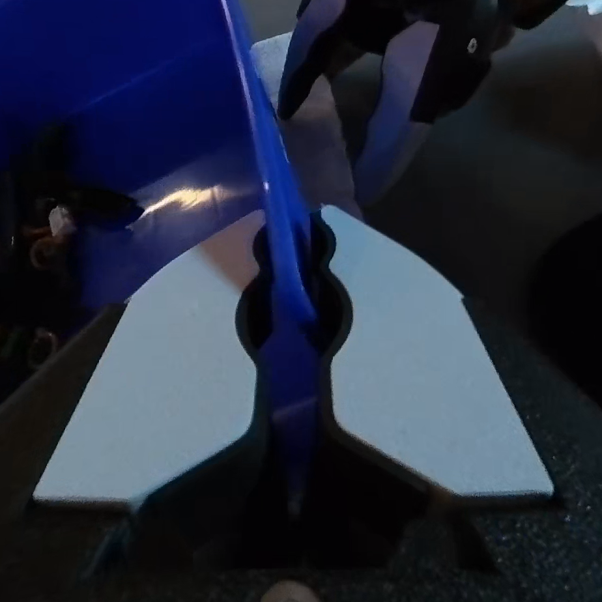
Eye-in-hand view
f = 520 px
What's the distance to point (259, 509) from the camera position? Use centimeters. About 20.3 centimeters.
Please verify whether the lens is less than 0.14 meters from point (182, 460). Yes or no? yes
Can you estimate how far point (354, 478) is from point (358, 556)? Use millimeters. Roughly 141 millimeters in a straight line.
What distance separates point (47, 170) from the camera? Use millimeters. Estimated at 297 millimeters.
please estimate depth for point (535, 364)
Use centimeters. 8.3 centimeters from the camera.
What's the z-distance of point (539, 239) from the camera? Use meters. It's roughly 0.240 meters from the lens.
